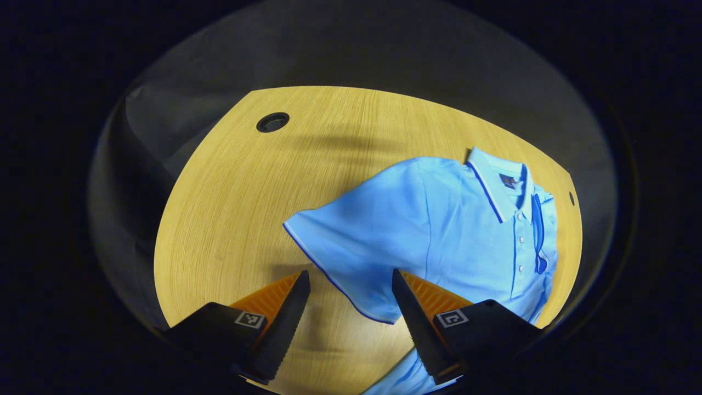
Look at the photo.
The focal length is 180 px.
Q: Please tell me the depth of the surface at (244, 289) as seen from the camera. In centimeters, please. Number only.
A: 13.5
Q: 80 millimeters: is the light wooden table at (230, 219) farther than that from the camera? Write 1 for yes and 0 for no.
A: 1
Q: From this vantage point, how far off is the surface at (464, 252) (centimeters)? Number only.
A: 14.9
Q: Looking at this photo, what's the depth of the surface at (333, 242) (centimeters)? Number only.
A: 15.9
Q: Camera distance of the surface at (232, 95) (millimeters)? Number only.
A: 264
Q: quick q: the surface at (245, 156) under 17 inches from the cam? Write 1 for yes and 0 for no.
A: 1
